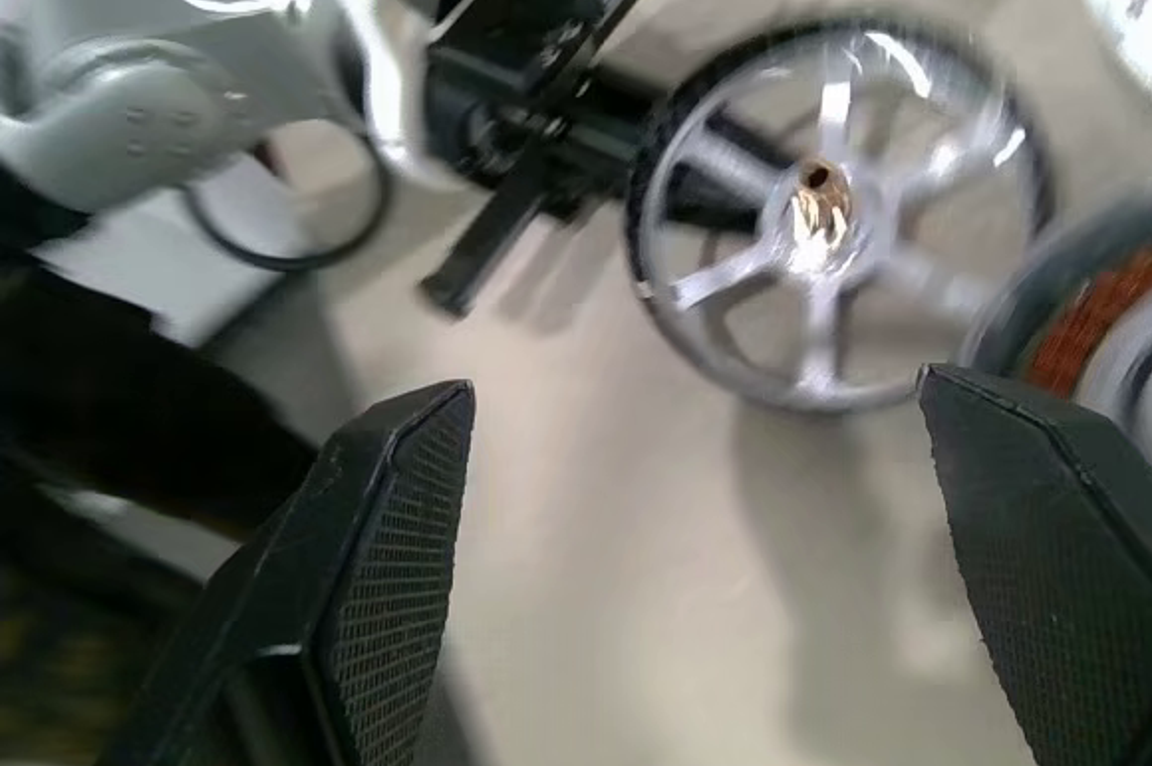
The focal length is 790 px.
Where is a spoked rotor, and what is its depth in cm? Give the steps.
Location: (894, 126)
Endpoints: (689, 361), (964, 47)
Span in the image = √((964 - 689)² + (361 - 47)²) = 417 px
Real span ≈ 10.6 cm
Depth = focal length · real span / span in the image = 790 · 10.6 / 417 = 20.1 cm
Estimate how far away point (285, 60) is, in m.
0.216
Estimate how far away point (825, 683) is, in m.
0.160
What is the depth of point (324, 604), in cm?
6.0
